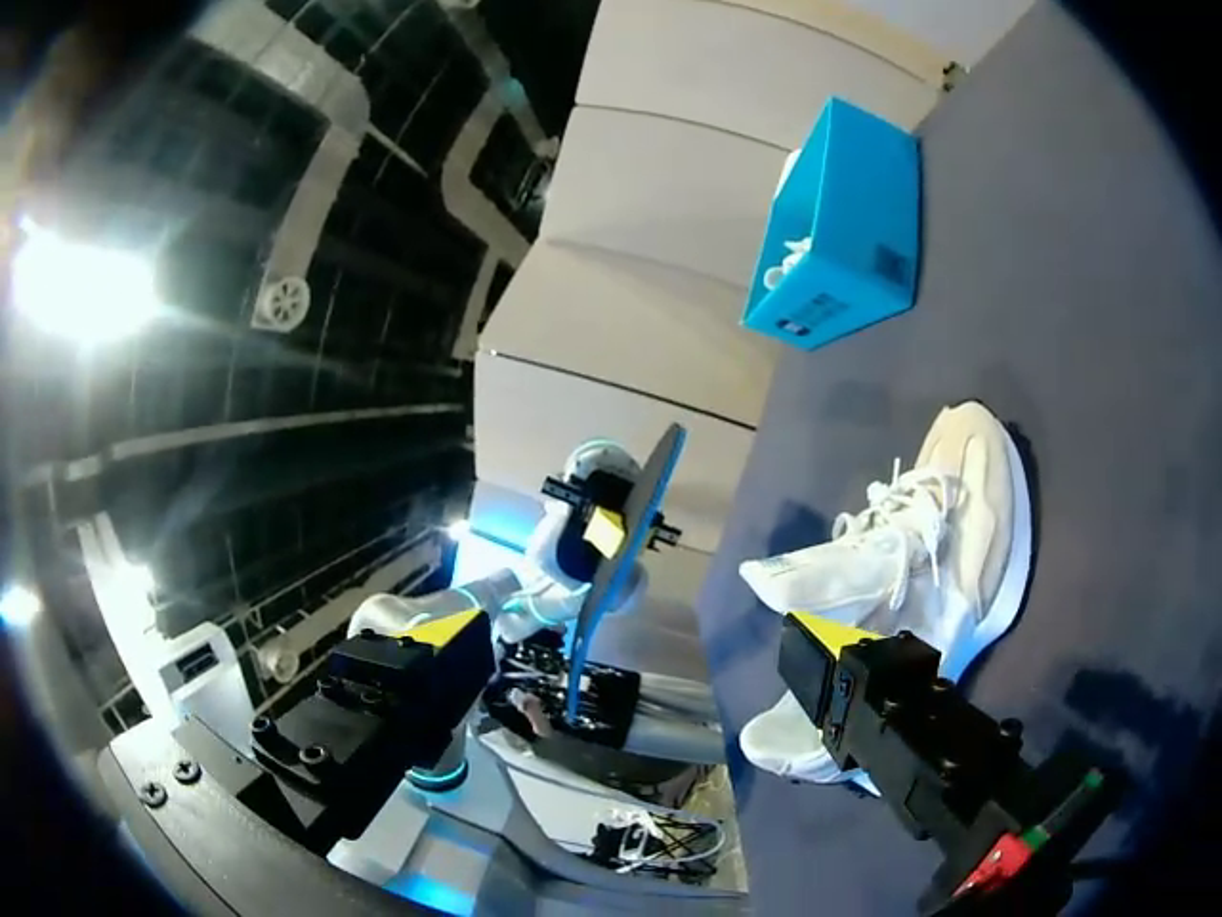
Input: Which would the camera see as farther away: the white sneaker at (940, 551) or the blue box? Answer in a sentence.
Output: The blue box sits farther back.
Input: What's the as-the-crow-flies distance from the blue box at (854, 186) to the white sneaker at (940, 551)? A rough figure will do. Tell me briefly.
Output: 419mm
